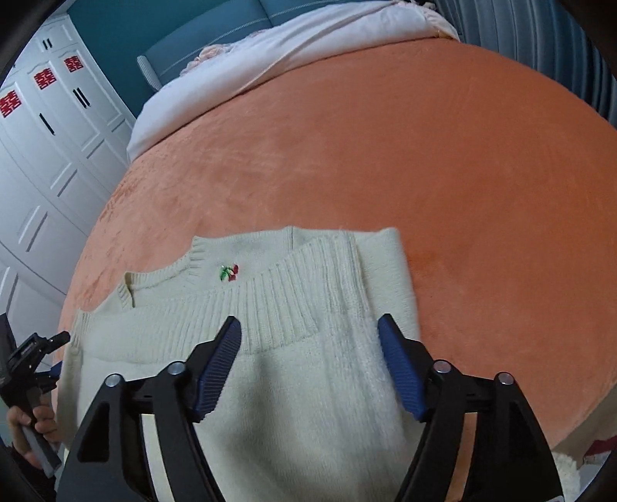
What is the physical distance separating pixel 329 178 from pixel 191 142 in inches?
19.81

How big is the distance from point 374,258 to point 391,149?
0.157 meters

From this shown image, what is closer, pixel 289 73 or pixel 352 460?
pixel 352 460

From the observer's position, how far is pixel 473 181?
18.2cm

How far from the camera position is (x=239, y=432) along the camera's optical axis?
0.120 m

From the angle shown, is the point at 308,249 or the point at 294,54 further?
the point at 294,54

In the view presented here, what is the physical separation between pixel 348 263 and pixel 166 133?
3.273ft

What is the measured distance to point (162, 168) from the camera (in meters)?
0.512

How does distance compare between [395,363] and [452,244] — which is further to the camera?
[452,244]

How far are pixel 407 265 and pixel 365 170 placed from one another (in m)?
0.125

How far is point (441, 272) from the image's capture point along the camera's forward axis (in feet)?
0.497

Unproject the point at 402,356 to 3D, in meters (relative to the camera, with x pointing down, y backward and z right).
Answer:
(0.038, -0.083, 0.036)

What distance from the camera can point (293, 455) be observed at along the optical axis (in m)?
0.104

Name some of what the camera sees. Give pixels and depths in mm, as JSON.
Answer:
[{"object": "small cherry embroidery", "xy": [229, 272], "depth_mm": 194}]

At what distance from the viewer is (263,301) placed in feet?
0.543

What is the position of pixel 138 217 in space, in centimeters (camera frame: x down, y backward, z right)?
(-8.7, -39.5, -35.2)

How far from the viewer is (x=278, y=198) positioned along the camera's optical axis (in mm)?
254

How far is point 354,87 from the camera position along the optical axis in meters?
0.395
